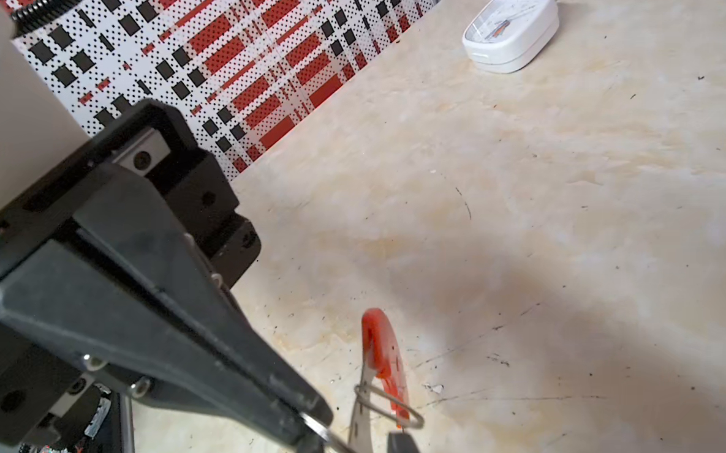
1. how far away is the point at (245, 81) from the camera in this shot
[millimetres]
about 686 millimetres
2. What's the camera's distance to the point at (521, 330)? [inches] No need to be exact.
about 11 inches
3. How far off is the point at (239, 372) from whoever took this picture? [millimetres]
about 97 millimetres
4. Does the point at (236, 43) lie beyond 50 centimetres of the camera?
yes
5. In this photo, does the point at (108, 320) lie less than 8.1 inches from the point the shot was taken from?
yes
